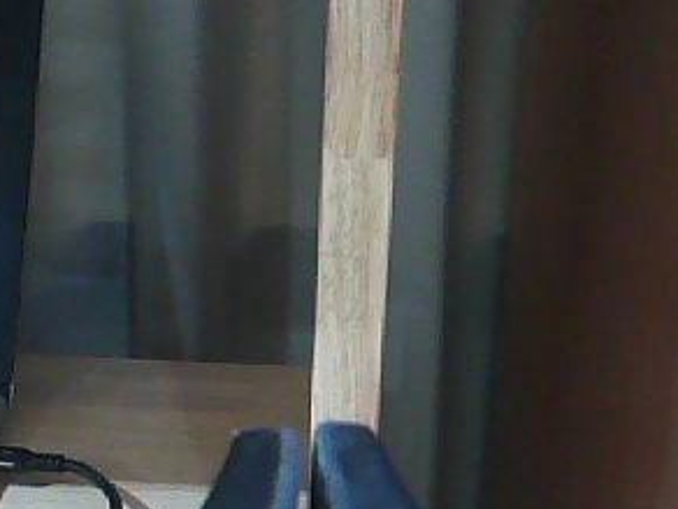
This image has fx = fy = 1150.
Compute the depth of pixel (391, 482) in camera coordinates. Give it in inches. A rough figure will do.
4 inches, roughly.

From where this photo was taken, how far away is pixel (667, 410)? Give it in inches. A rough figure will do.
20 inches, roughly.

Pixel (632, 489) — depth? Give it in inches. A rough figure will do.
Estimated at 22 inches.

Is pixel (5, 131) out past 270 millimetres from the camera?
Yes.

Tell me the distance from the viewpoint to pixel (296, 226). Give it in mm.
Estimated at 723 millimetres.

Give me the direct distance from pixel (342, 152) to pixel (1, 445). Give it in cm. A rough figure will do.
Roughly 31 centimetres.

